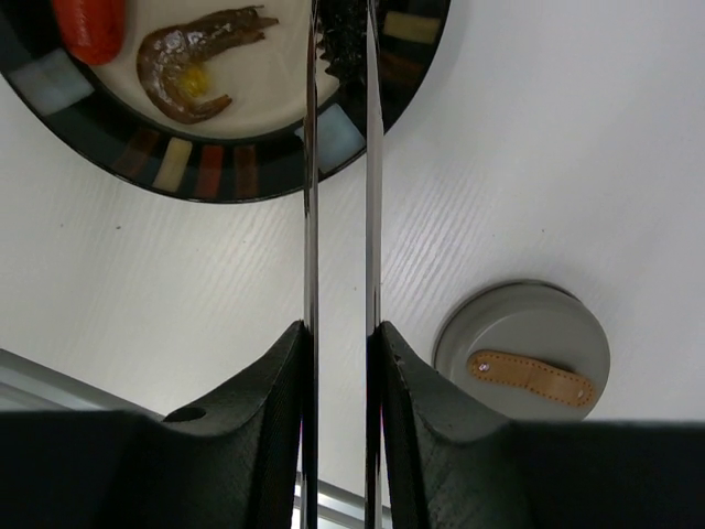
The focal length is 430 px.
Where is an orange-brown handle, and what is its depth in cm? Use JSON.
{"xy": [546, 380], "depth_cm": 25.4}
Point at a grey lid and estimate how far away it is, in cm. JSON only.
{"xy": [532, 320], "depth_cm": 25.1}
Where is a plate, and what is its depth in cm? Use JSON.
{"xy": [240, 154], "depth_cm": 22.2}
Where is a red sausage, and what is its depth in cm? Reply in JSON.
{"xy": [91, 24], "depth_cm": 19.1}
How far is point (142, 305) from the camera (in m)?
0.261
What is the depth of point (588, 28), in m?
0.229
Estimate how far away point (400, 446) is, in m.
0.081
